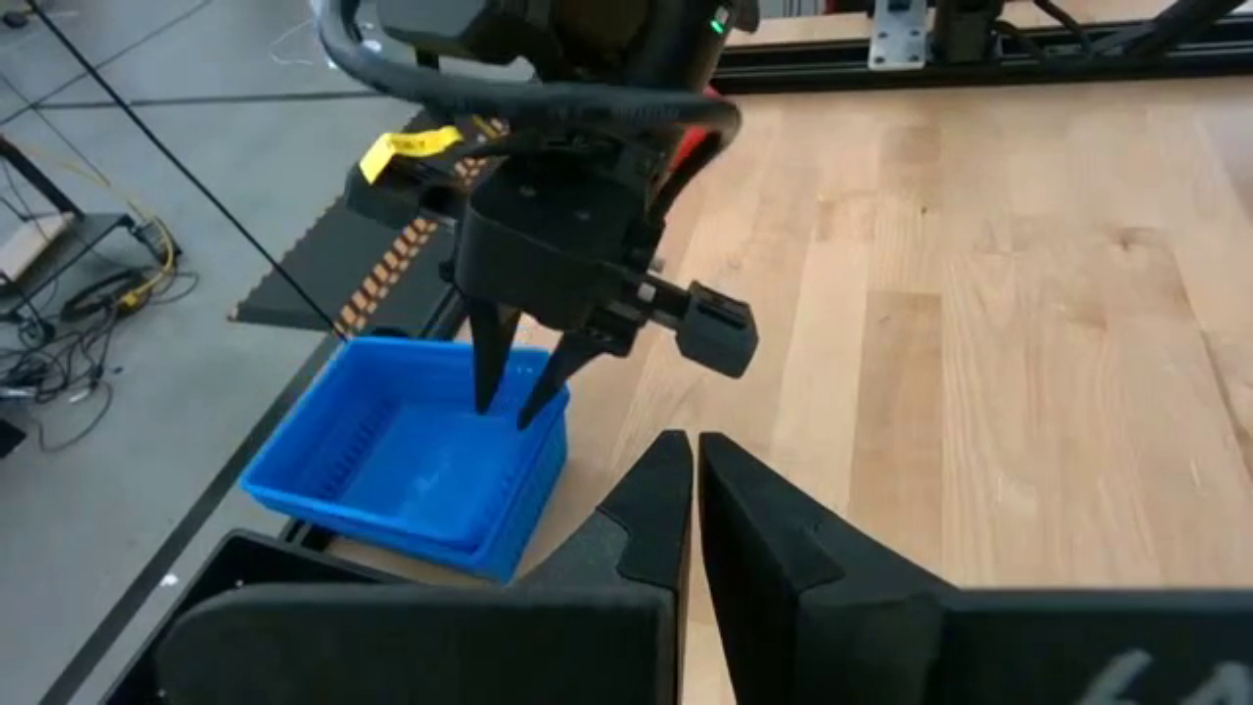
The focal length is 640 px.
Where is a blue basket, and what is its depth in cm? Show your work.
Position in the image: (419, 476)
Edges: (303, 401), (556, 476)
Size in pixels = sqrt((556 - 303)**2 + (476 - 401)**2) = 264 px
Physical size ~ 15.6 cm
Distance from the camera = focal length * physical size / size in pixels = 640 * 15.6 / 264 = 37.8 cm
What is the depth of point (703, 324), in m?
0.253
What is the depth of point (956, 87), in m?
0.590
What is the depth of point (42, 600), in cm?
139.0
